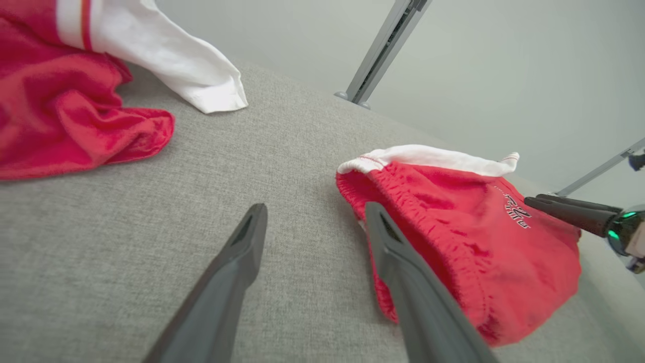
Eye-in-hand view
Q1. What's the distance to the waistband at pixel [434, 232] from the camera position? A rough figure will do. Use a full sentence.
A1. In this image, the depth of the waistband at pixel [434, 232] is roughly 0.12 metres.

Q2. Estimate how far from the lens the surface at [402, 247] is. A rough figure will do. Use a full sentence.
A2. Seen from the camera, the surface at [402, 247] lies at a depth of 0.08 metres.

Q3. Could you work out the distance between the surface at [216, 104] and the waistband at pixel [434, 232]? A rough figure will do. Use a full sentence.
A3. The Euclidean distance from the surface at [216, 104] to the waistband at pixel [434, 232] measures 0.17 metres.

Q4. Tell me how far into the scene the surface at [197, 205] sits, measured from the camera. A rough figure will do. Use a full sentence.
A4. In camera coordinates, the surface at [197, 205] has a depth of 0.13 metres.

Q5. Quick one: depth of the surface at [128, 159]? A rough figure will do. Use a full sentence.
A5. From where the picture was taken, the surface at [128, 159] is about 0.13 metres away.

Q6. What's the range from the camera to the surface at [216, 104]? A rough figure will do. Use a full sentence.
A6. The surface at [216, 104] is at a depth of 0.18 metres.

